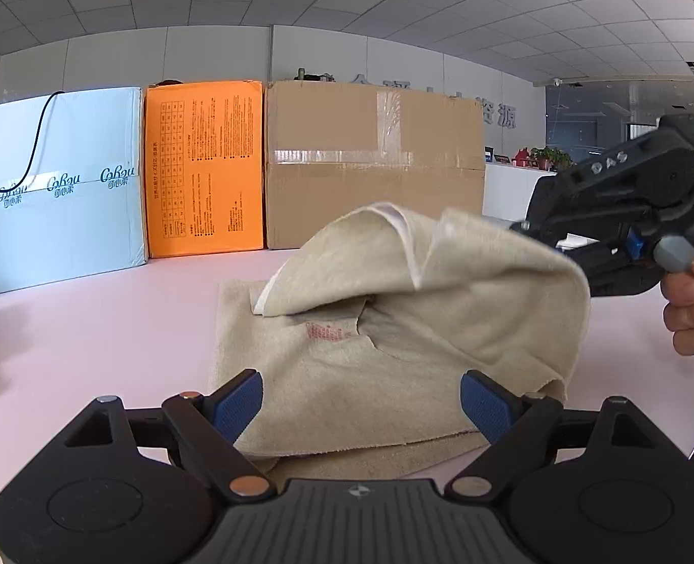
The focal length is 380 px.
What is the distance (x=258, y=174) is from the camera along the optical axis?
0.608m

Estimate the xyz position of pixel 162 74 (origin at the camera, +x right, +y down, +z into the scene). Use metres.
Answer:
(-2.092, -2.330, 3.440)

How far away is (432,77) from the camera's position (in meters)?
4.672

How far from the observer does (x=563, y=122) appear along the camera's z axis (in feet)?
17.141

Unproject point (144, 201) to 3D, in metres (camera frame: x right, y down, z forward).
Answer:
(-0.330, -0.131, 0.543)

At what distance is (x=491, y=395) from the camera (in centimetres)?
11.0

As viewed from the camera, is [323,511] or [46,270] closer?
[323,511]

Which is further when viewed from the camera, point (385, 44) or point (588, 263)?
point (385, 44)

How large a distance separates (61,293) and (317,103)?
19.56 inches

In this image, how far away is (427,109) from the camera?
0.649 m

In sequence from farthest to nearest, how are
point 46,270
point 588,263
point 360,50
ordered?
point 360,50, point 46,270, point 588,263

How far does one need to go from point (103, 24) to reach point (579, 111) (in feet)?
22.383

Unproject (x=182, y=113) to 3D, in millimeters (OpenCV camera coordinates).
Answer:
(-277, -282, 547)

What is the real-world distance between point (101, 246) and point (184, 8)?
3889 mm

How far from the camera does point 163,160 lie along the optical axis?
0.560 metres

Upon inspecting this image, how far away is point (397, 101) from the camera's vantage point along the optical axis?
2.064ft

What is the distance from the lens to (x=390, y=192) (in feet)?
2.196

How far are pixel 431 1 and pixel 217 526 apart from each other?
4.254m

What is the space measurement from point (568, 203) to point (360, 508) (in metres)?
0.174

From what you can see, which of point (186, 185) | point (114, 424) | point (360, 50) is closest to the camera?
point (114, 424)

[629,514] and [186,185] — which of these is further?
[186,185]

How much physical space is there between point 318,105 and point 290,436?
1.851 feet

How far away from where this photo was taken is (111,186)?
48.3 cm
